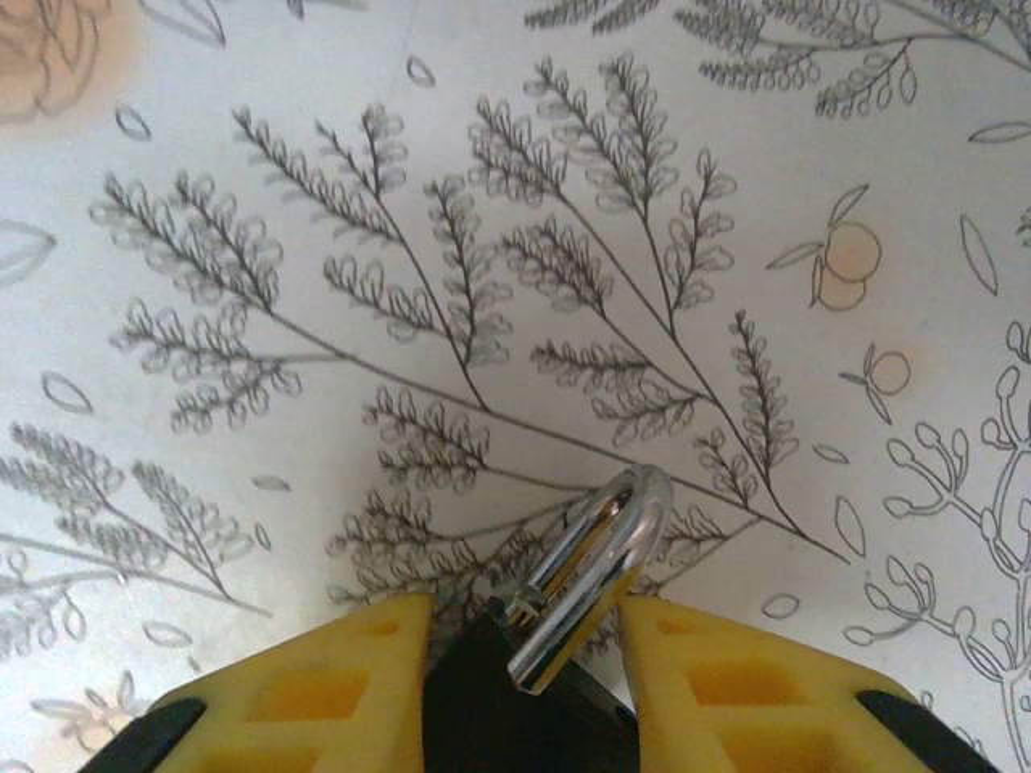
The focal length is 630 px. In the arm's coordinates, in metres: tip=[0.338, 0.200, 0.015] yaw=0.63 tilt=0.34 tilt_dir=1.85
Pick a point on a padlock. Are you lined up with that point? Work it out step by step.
Padlock: pixel (588, 556)
Going straight down, the gripper lands at: (528, 625)
Error right in the picture ≈ 0.008 m
Error up in the picture ≈ 0.013 m
Picture right, in the arm's axes = (cos(yaw), sin(yaw)) = (cos(0.63), sin(0.63)) = (0.808, 0.589)
Picture up, in the arm's axes = (-sin(yaw), cos(yaw)) = (-0.589, 0.808)
Move = error right · picture right + error up · picture up = 0.008 · (0.808, 0.589) + 0.013 · (-0.589, 0.808) = (-0.001, 0.015) m
Target = tip + move = (0.338, 0.200) + (-0.001, 0.015) = (0.337, 0.215) m
Distance to move = √((-0.001)² + 0.015²) = 0.015 m
Lined up (within 0.02 m)? 0.015 < 0.02, so yes
